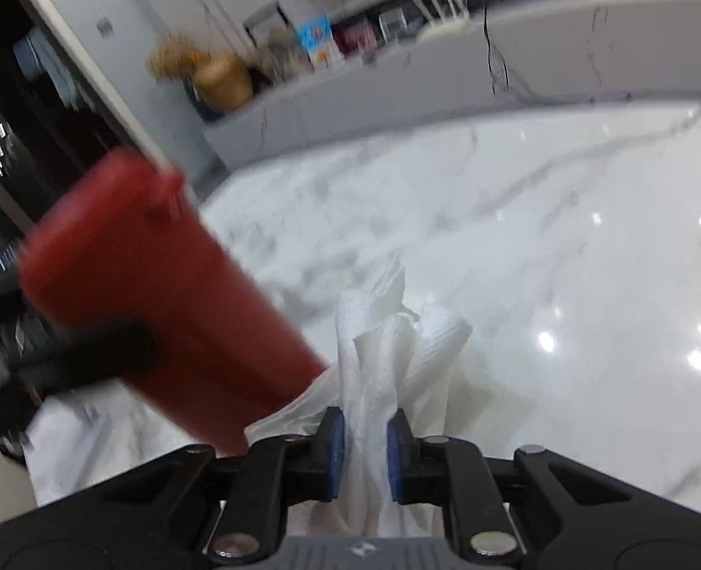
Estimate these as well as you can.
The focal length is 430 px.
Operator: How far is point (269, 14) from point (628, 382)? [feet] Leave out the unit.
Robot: 7.4
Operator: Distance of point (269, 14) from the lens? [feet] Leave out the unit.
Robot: 6.1
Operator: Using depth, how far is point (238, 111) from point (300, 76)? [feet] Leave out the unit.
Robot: 1.5
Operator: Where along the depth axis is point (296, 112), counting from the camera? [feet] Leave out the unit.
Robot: 6.4
